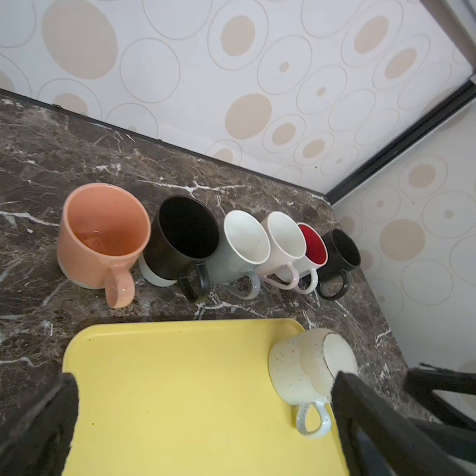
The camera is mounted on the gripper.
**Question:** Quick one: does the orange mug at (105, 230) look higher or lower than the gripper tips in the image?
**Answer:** Higher.

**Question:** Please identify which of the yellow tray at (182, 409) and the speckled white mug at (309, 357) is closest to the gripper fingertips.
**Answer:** The yellow tray.

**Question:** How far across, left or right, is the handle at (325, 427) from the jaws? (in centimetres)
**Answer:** Right: 15.5 cm.

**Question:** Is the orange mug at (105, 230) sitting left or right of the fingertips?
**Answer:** Left.

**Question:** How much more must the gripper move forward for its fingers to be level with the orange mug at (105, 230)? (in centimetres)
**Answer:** Approximately 26.1 cm.

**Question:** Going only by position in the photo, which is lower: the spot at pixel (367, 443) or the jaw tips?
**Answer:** The spot at pixel (367, 443).

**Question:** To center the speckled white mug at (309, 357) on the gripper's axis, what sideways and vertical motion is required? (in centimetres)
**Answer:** Right: 13.8 cm and down: 19.9 cm.

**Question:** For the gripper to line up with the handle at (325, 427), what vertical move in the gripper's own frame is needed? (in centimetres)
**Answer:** Down: 26.7 cm.

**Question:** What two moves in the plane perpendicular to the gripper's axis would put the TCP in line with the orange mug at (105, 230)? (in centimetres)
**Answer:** Left: 13.0 cm and down: 6.2 cm.

